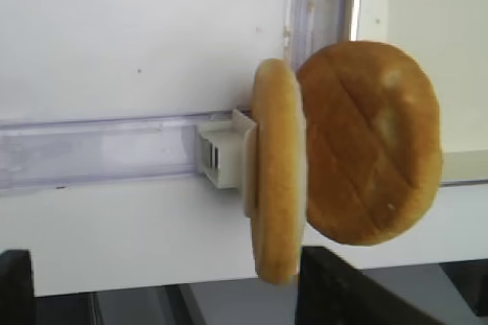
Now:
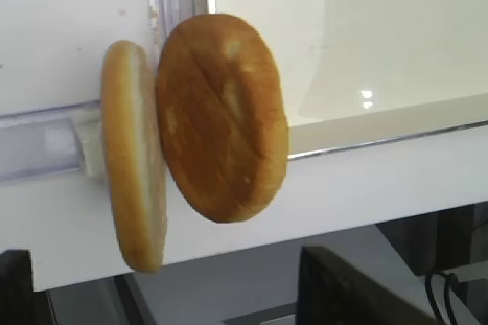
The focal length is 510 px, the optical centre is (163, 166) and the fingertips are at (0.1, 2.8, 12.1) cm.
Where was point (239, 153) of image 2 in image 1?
[385, 179]
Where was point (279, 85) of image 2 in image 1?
[438, 118]
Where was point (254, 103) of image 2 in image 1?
[413, 134]
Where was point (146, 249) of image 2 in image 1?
[289, 262]
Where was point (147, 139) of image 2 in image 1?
[307, 157]
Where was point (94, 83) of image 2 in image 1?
[222, 95]
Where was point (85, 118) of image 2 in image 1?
[210, 127]
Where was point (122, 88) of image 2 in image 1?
[289, 106]
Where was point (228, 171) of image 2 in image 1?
[367, 196]
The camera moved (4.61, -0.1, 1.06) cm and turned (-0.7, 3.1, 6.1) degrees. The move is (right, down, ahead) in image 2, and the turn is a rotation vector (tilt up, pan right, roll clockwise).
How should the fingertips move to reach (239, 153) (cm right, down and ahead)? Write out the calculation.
Same point in image 1: (385, 179)
Lens distortion: small
Corrected for the turn = (385, 179) rotated by (0.7, -3.1, -6.1) degrees = (353, 151)
Parallax in x = 353 − 239 = 114 px
Pixels from centre = 353 − 163 = 190 px
Depth = (focal length × move right − pixels from centre × move ahead) ÷ parallax = (510 × 4.61 − 190 × 1.06) ÷ 114 = (2351.1 − 201.4) ÷ 114 = 2149.7 ÷ 114 = 18.9 cm
Right of the camera = (x − centre x) × depth ÷ focal length = (239 − 163) × 18.9 ÷ 510 = 2.8 cm
Down from the camera = (y − centre y) × depth ÷ focal length = (153 − 166) × 18.9 ÷ 510 = -0.5 cm
From the fingertips = (right, down, depth) − fingertips = (2.8, -0.5, 18.9) − (0.1, 2.8, 12.1) = (2.7, -3.3, 6.8) cm
Is that point where the fingertips would close? no
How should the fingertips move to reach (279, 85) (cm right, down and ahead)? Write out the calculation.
Same point in image 1: (438, 118)
Lens distortion: small
Corrected for the turn = (438, 118) rotated by (0.7, -3.1, -6.1) degrees = (397, 86)
Parallax in x = 397 − 279 = 118 px
Pixels from centre = 397 − 163 = 234 px
Depth = (focal length × move right − pixels from centre × move ahead) ÷ parallax = (510 × 4.61 − 234 × 1.06) ÷ 118 = (2351.1 − 248.04) ÷ 118 = 2103.06 ÷ 118 = 17.8 cm
Right of the camera = (x − centre x) × depth ÷ focal length = (279 − 163) × 17.8 ÷ 510 = 4.0 cm
Down from the camera = (y − centre y) × depth ÷ focal length = (85 − 166) × 17.8 ÷ 510 = -2.8 cm
From the fingertips = (right, down, depth) − fingertips = (4.0, -2.8, 17.8) − (0.1, 2.8, 12.1) = (3.9, -5.6, 5.7) cm
Is that point where the fingertips would close? no
